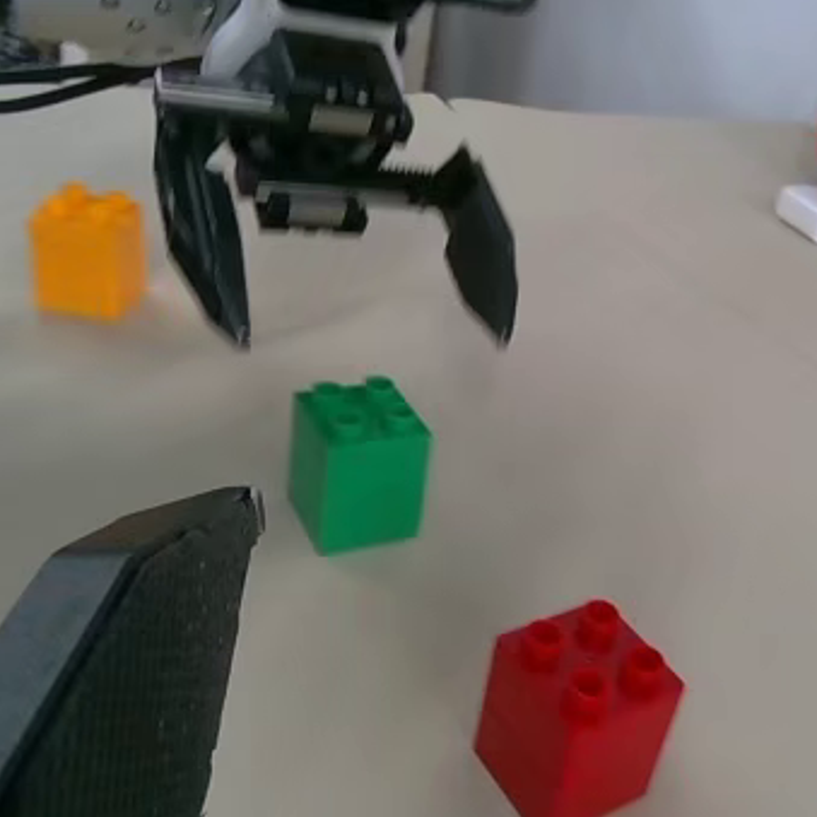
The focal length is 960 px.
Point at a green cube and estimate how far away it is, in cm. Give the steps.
Pixel: (357, 439)
Edges: (360, 386), (360, 548)
Apparent size = 548 - 386 = 162 px
Real size ≈ 4.9 cm
Distance from the camera = focal length · real size / apparent size = 960 · 4.9 / 162 = 29.0 cm
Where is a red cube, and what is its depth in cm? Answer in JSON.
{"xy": [584, 695], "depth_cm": 20.6}
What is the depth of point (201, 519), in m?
0.088
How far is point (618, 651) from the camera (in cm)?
21.8
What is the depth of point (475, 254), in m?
0.330
